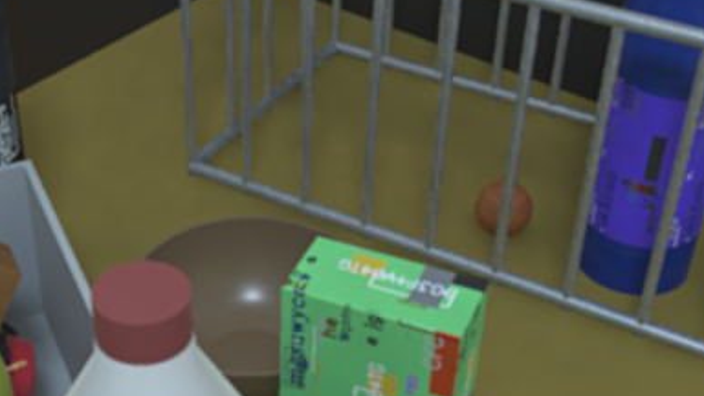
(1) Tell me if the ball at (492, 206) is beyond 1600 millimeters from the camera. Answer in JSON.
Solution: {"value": false}
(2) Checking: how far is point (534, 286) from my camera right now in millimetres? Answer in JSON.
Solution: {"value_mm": 863}
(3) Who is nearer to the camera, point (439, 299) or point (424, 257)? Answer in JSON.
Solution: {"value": "point (439, 299)"}
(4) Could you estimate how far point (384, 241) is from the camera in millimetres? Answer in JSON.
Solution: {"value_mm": 905}
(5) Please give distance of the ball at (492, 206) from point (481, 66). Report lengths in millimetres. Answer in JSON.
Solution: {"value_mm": 251}
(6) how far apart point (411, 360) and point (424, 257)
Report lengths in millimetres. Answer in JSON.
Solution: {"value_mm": 300}
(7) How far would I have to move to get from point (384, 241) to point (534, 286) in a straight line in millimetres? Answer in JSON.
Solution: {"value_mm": 110}
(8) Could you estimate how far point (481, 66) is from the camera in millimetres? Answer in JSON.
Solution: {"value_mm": 1123}
